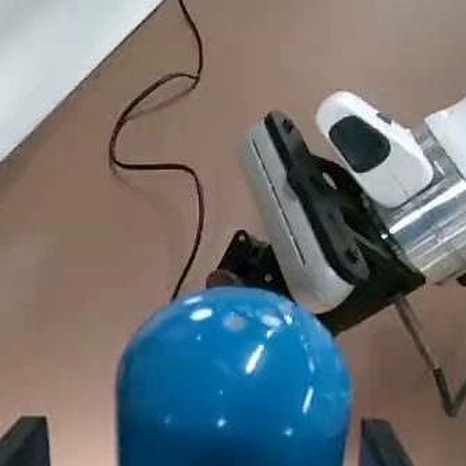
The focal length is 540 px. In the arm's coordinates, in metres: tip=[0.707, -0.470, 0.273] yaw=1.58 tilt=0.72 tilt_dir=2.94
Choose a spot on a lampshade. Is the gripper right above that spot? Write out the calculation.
Lampshade: pixel (234, 383)
Spot straight below the gripper: (207, 427)
Offset right in the picture ≈ -0.001 m
Offset up in the picture ≈ -0.006 m (measured in the arm's xy plane; from this camera angle, the point appears above the landing spot)
Picture right, in the arm's axes = (cos(yaw), sin(yaw)) = (cos(1.58), sin(1.58)) = (-0.009, 1.000)
Picture up, in the arm's axes = (-sin(yaw), cos(yaw)) = (-1.000, -0.009)
Move = offset right * picture right + offset up * picture up = -0.001 * (-0.009, 1.000) + (-0.006) * (-1.000, -0.009) = (0.006, -0.001) m
Goal = tip + move = (0.707, -0.470) + (0.006, -0.001) = (0.713, -0.471) m
Length of the move = sqrt(0.006^2 + (-0.001)^2) = 0.006 m
Lined up (within 0.02 m)? 0.006 < 0.02, so yes
